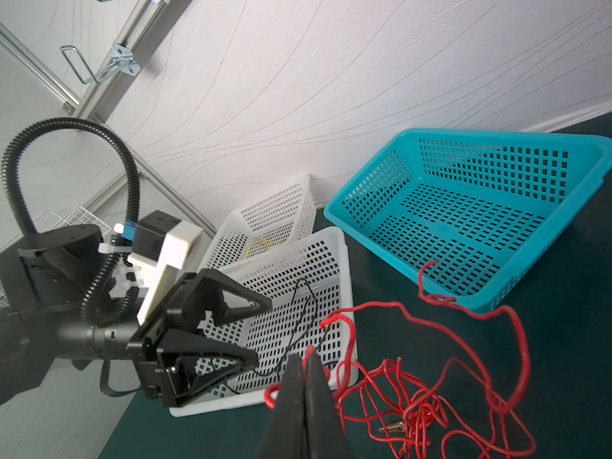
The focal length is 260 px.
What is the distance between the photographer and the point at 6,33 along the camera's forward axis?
58.9 cm

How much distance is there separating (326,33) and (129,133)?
64.9cm

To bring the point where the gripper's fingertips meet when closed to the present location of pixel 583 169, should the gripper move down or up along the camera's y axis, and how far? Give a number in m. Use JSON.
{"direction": "up", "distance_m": 0.120}

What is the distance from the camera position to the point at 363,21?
0.467 meters

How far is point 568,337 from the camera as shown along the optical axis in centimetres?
29.7

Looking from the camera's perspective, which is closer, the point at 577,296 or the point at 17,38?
the point at 577,296

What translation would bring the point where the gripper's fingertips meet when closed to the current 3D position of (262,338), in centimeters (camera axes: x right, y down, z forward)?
(-8.9, 16.6, 45.0)

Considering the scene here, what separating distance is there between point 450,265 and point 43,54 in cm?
102.3

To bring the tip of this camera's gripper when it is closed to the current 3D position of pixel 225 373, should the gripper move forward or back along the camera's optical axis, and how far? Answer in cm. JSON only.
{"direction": "forward", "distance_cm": 14.6}

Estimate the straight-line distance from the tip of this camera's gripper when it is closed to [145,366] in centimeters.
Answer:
18.9

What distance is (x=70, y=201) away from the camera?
0.658 metres

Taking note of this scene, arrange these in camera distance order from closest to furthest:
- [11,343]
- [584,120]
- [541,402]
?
[11,343] → [541,402] → [584,120]

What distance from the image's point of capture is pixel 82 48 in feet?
1.914

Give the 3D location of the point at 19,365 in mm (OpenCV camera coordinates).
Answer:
(-247, 109, 218)

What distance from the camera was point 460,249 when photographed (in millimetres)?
436

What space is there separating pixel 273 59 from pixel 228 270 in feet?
1.490

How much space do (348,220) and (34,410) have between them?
787mm

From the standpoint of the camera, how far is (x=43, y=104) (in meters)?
0.644

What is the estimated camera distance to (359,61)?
1.689ft

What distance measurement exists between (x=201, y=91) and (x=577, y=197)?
70.4 centimetres

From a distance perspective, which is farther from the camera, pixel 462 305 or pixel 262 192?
pixel 262 192

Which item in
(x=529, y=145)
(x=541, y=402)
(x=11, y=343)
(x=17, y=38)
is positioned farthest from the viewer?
(x=17, y=38)

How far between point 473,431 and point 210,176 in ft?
2.642

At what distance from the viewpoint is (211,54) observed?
1.821 feet

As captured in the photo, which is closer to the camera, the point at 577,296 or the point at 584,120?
the point at 577,296

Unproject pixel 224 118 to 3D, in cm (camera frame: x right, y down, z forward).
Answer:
(-21.1, -26.9, 65.9)

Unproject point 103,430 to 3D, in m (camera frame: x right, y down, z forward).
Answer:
(-0.511, 0.472, 0.646)
